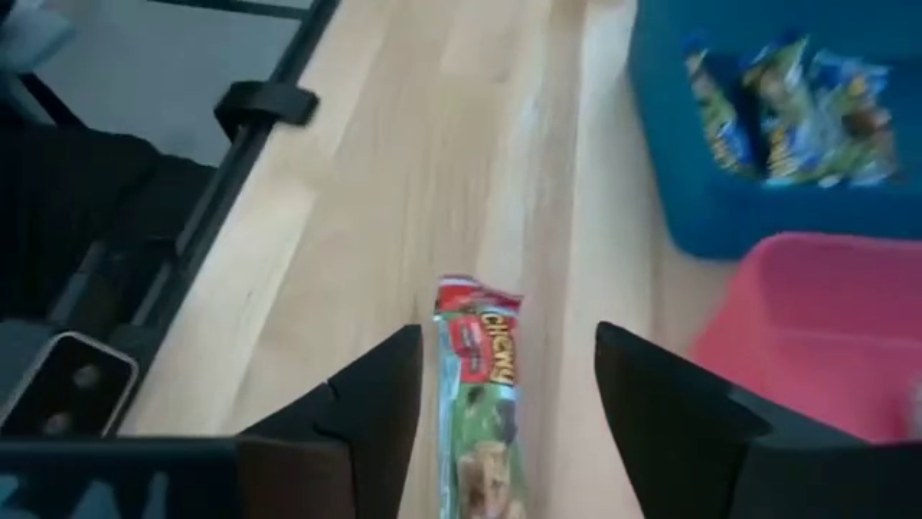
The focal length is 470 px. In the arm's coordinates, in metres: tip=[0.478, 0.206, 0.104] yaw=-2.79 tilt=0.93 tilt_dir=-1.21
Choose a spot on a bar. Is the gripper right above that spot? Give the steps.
Bar: pixel (481, 411)
Going straight down, the gripper lands at: (495, 426)
Gap right in the picture ≈ -0.005 m
Gap up in the picture ≈ 0.005 m
Picture right, in the arm's axes = (cos(yaw), sin(yaw)) = (cos(-2.79), sin(-2.79)) = (-0.939, -0.344)
Picture up, in the arm's axes = (-sin(yaw), cos(yaw)) = (0.344, -0.939)
Move = gap right * picture right + gap up * picture up = -0.005 * (-0.939, -0.344) + 0.005 * (0.344, -0.939) = (0.006, -0.003) m
Goal = tip + move = (0.478, 0.206) + (0.006, -0.003) = (0.484, 0.203) m
Length of the move = sqrt(0.006^2 + (-0.003)^2) = 0.007 m
Lined up (within 0.02 m)? 0.007 < 0.02, so yes
